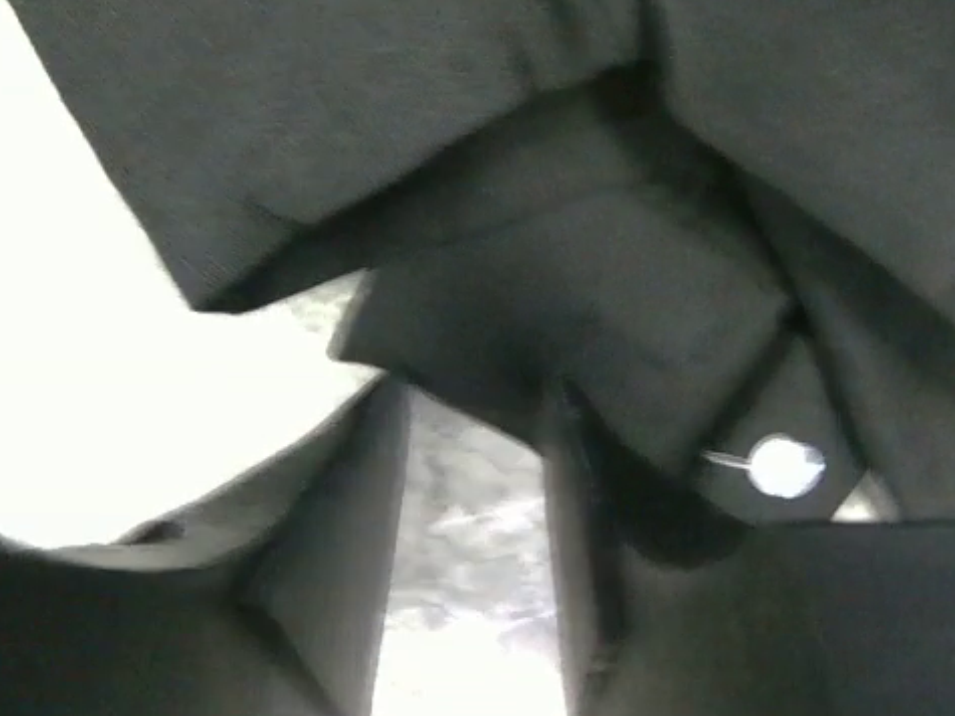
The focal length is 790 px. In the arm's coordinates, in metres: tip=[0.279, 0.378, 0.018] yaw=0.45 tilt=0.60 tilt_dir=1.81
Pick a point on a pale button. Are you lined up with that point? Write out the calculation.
Pale button: at (783, 463)
Spot straight below the gripper: (473, 390)
Offset right in the picture ≈ 0.064 m
Offset up in the picture ≈ -0.021 m
Picture right, in the arm's axes = (cos(yaw), sin(yaw)) = (cos(0.45), sin(0.45)) = (0.900, 0.435)
Picture up, in the arm's axes = (-sin(yaw), cos(yaw)) = (-0.435, 0.900)
Move = offset right × picture right + offset up × picture up = 0.064 × (0.900, 0.435) + (-0.021) × (-0.435, 0.900) = (0.067, 0.009) m
Goal = tip + move = (0.279, 0.378) + (0.067, 0.009) = (0.346, 0.387) m
Distance to move = √(0.067² + 0.009²) = 0.068 m
Lined up (within 0.02 m)? 0.068 ≥ 0.02, so no
